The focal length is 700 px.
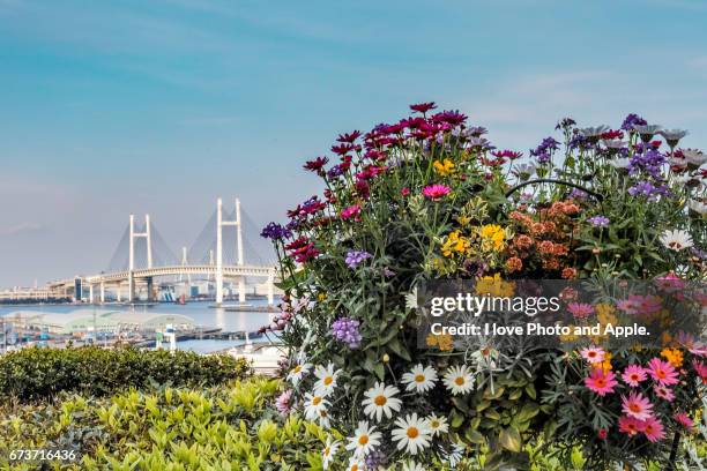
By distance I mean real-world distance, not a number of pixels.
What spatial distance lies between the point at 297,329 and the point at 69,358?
16.3 ft

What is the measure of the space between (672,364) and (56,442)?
3.47m

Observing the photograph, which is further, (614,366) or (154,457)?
(154,457)

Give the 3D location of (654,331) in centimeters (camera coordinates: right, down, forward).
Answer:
(88, 28, 206)

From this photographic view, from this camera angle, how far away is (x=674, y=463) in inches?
93.6

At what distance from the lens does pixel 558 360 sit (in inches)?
77.9

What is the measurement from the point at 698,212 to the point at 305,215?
49.0 inches

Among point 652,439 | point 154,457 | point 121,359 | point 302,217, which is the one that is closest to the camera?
point 652,439

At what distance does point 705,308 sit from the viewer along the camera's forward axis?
2121mm

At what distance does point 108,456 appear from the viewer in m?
3.70

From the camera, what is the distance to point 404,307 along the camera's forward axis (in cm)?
210

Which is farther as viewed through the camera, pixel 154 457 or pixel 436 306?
pixel 154 457

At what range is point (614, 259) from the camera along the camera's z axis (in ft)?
6.90

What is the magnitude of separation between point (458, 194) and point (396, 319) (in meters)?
0.46

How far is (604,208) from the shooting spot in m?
2.22

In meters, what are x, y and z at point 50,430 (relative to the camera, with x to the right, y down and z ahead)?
(-1.86, 1.19, 4.30)

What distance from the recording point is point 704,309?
2.12 metres

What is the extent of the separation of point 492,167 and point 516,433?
1.00 metres

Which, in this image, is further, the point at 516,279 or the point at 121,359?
the point at 121,359

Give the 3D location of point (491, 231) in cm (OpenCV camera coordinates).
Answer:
(40, -1, 204)

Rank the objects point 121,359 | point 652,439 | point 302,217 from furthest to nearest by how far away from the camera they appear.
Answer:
point 121,359 > point 302,217 > point 652,439

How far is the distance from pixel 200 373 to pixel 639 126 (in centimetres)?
524

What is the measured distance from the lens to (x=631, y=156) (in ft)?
8.10
